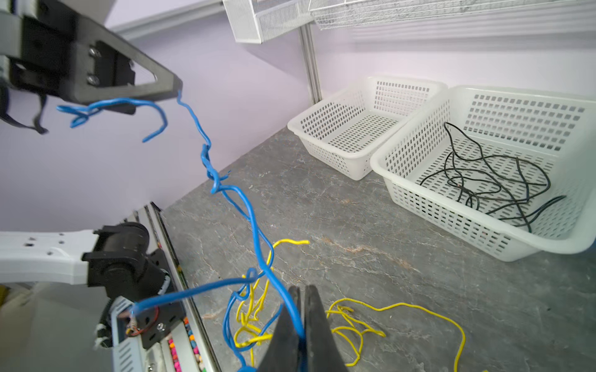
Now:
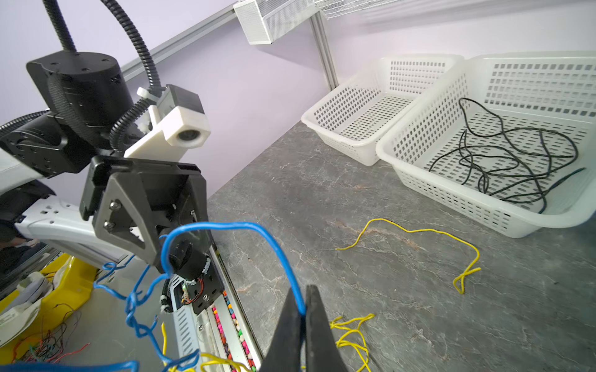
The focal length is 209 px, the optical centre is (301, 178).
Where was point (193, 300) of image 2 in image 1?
[143, 330]
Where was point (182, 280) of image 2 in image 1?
[129, 304]
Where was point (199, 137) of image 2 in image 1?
moved
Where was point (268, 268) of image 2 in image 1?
[243, 289]
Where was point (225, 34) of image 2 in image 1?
[208, 26]
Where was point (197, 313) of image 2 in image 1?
[147, 348]
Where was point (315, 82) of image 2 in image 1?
[299, 93]
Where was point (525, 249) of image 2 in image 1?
[516, 273]
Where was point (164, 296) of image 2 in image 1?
[102, 325]
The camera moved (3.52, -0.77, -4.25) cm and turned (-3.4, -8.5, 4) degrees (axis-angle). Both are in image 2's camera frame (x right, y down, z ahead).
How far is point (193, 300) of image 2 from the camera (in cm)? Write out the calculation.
Same point in image 1: (143, 330)
Lens distortion: small, but non-square pixels can throw off triangulation
Depth ~ 45.1 cm
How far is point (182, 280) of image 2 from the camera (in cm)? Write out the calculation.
Same point in image 1: (129, 304)
Lens distortion: small, but non-square pixels can throw off triangulation
Depth ~ 51.9 cm
